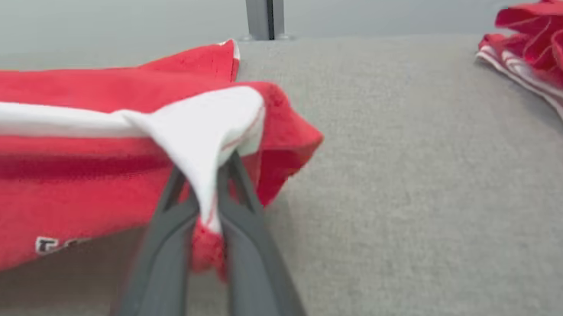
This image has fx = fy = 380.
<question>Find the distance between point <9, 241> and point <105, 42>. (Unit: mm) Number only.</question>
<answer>690</answer>
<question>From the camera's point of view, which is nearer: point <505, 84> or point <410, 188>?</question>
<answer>point <410, 188></answer>
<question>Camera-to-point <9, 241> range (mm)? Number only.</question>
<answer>126</answer>
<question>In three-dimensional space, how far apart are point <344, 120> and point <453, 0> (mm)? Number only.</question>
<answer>469</answer>
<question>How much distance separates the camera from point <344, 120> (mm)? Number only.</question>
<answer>256</answer>
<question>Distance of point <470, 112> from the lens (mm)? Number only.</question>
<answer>261</answer>
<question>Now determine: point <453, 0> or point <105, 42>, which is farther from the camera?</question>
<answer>point <105, 42></answer>
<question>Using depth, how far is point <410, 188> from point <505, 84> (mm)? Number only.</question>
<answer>136</answer>
